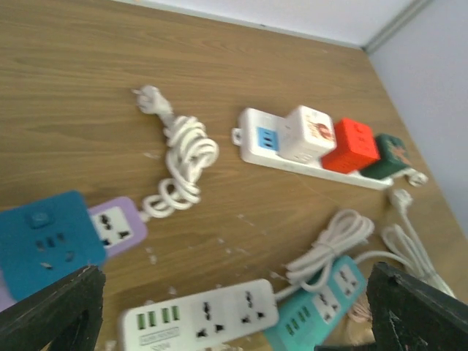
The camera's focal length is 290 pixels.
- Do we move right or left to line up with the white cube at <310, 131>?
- right
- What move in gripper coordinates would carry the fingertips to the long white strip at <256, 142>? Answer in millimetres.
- right by 32mm, down by 56mm, forward by 311mm
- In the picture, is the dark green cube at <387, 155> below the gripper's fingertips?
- no
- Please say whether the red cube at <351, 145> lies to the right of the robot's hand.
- yes
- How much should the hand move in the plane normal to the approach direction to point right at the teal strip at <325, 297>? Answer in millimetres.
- right by 113mm, down by 211mm
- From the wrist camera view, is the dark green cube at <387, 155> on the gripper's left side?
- no
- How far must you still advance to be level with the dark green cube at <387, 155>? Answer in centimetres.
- 34.3cm
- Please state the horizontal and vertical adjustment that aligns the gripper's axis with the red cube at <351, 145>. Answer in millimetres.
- right by 166mm, down by 59mm
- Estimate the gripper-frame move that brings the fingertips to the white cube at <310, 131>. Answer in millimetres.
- right by 99mm, down by 33mm, forward by 289mm
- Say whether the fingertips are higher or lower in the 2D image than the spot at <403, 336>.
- higher
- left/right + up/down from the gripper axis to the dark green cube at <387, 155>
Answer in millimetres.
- right by 238mm, down by 86mm
